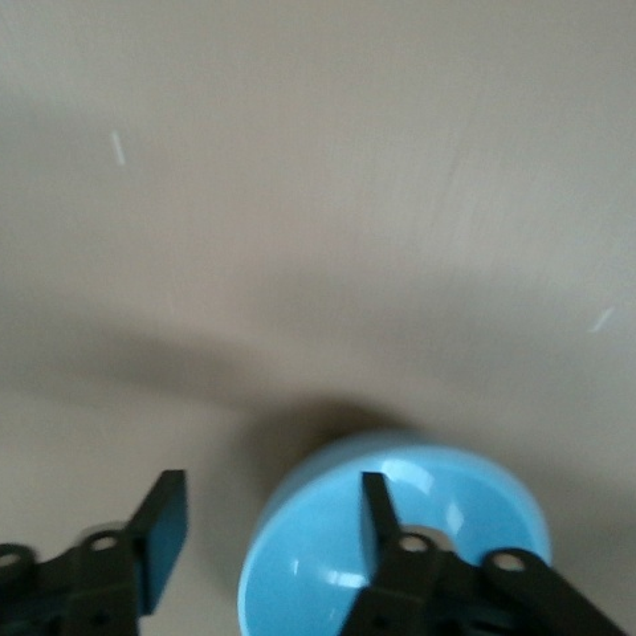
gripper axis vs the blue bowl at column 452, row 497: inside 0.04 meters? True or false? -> false
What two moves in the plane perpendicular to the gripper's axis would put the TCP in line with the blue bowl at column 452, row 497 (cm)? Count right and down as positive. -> (7.7, 2.2)
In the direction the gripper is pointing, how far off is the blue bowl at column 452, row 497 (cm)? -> 6.5
